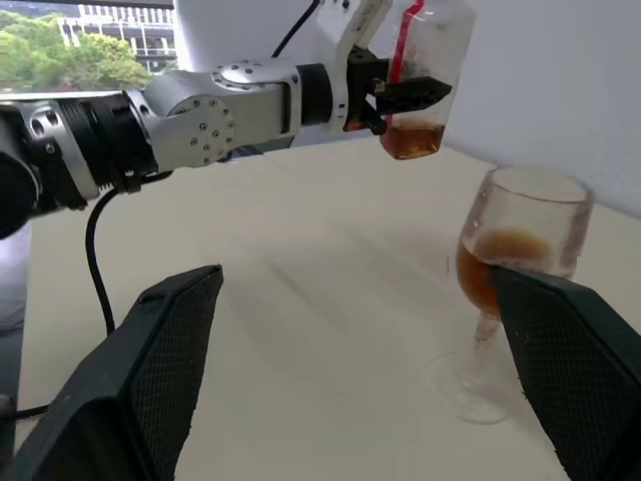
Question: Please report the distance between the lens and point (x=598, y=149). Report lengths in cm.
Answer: about 58.0 centimetres

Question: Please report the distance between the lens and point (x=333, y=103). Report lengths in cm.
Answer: about 29.1 centimetres

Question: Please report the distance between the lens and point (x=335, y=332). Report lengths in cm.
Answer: about 31.9 centimetres

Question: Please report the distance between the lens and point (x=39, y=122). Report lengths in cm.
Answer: about 22.1 centimetres

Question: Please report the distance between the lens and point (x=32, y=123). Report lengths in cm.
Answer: about 21.9 centimetres

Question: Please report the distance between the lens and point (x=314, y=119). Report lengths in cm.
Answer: about 29.6 centimetres

